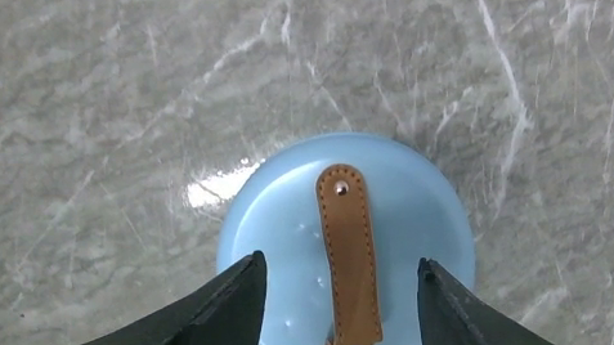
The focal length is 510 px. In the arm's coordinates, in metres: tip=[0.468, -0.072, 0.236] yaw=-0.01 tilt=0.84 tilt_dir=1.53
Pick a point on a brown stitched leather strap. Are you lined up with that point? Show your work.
Brown stitched leather strap: pixel (341, 186)
Where the gripper would land if it went straight down: (342, 247)
Error right in the picture: about 0.000 m
Error up in the picture: about 0.025 m
Picture right, in the arm's axes = (cos(yaw), sin(yaw)) = (cos(-0.01), sin(-0.01)) = (1.000, -0.010)
Picture up, in the arm's axes = (-sin(yaw), cos(yaw)) = (0.010, 1.000)
Move = error right * picture right + error up * picture up = 0.000 * (1.000, -0.010) + 0.025 * (0.010, 1.000) = (0.000, 0.025) m
New position = tip + move = (0.468, -0.072) + (0.000, 0.025) = (0.468, -0.047) m
Length of the move = sqrt(0.000^2 + 0.025^2) = 0.025 m
Lined up (within 0.02 m)? 0.025 >= 0.02, so no
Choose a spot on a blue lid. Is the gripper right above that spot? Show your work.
Blue lid: pixel (418, 214)
Where the gripper would land if it went straight down: (342, 247)
Error right in the picture: about 0.032 m
Error up in the picture: about 0.013 m
Picture right, in the arm's axes = (cos(yaw), sin(yaw)) = (cos(-0.01), sin(-0.01)) = (1.000, -0.010)
Picture up, in the arm's axes = (-sin(yaw), cos(yaw)) = (0.010, 1.000)
Move = error right * picture right + error up * picture up = 0.032 * (1.000, -0.010) + 0.013 * (0.010, 1.000) = (0.032, 0.013) m
New position = tip + move = (0.468, -0.072) + (0.032, 0.013) = (0.500, -0.059) m
Length of the move = sqrt(0.032^2 + 0.013^2) = 0.035 m
Lined up (within 0.02 m)? 0.035 >= 0.02, so no
